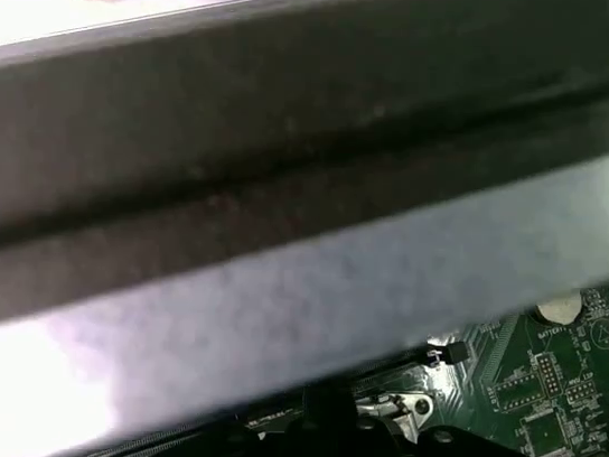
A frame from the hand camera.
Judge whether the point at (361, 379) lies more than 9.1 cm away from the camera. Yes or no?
yes
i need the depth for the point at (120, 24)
19.6 cm
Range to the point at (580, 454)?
17.5 cm
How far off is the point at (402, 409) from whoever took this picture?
16.6 cm
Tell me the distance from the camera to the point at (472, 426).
17.2 cm
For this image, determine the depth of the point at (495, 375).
17.5 cm
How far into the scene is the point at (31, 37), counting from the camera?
18.9 cm
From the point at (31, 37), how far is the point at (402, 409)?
21.7 cm
